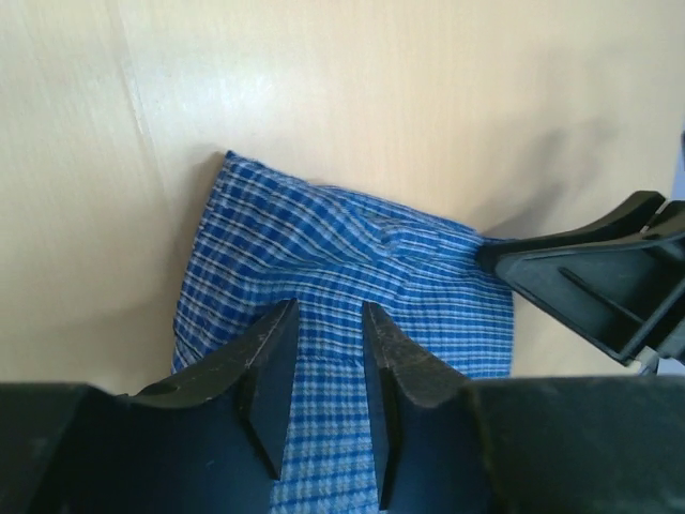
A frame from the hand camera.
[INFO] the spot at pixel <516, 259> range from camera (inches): 9.0
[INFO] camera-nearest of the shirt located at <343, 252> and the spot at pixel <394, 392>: spot at pixel <394, 392>
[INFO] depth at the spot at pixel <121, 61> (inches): 5.1
